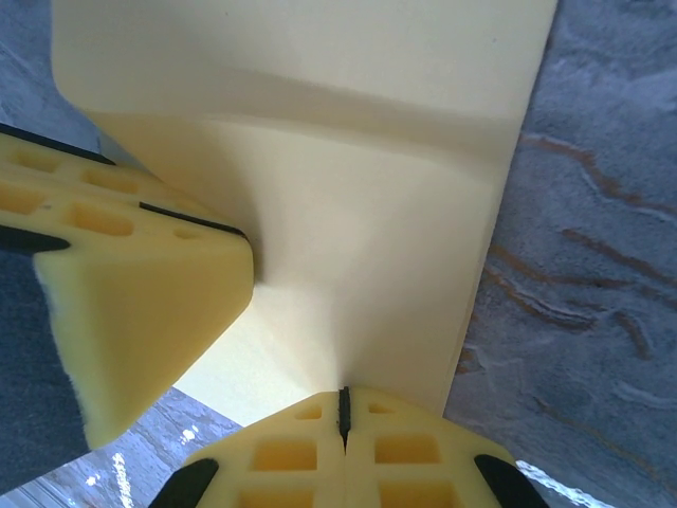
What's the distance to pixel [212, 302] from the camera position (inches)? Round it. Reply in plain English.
I'd estimate 3 inches.
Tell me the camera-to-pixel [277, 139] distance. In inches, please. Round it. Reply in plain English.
3 inches, roughly.
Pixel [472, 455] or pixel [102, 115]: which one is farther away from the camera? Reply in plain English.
Pixel [102, 115], I'd say.
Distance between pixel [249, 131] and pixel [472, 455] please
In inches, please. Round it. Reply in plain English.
~3 inches
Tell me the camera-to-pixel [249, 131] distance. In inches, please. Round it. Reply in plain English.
Roughly 3 inches from the viewpoint.
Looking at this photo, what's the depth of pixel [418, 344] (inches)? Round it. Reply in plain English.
I'd say 3 inches.
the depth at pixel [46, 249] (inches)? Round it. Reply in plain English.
Looks like 2 inches.
